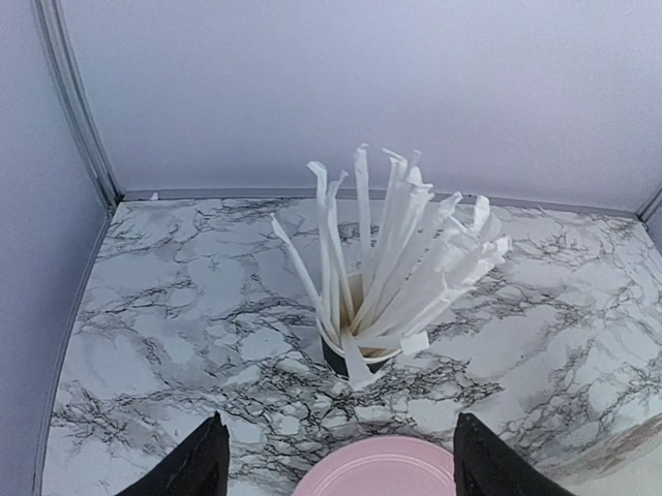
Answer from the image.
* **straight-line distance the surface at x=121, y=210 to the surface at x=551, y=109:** 28 inches.
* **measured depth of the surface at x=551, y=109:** 18 inches.
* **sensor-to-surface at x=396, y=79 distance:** 17 inches.
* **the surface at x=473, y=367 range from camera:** 15 inches.
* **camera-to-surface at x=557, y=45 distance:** 15 inches.
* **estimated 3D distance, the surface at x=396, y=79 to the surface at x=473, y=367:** 15 inches.
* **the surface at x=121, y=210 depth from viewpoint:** 19 inches.
